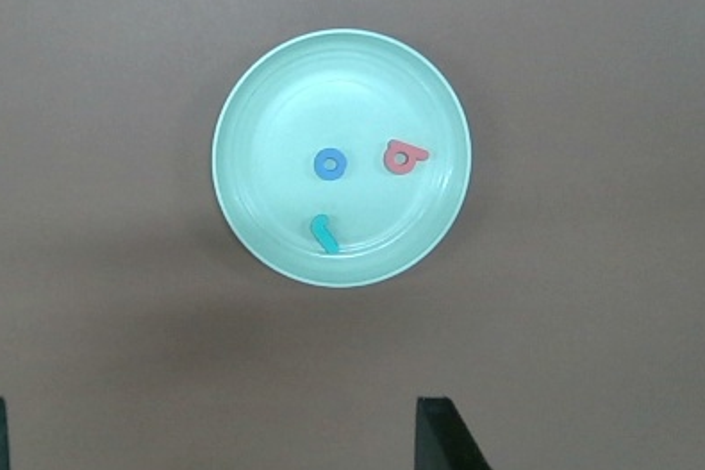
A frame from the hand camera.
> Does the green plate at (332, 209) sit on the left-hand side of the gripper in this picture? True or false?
false
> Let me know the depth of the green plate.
0.552 meters
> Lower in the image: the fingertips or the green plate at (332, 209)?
the fingertips
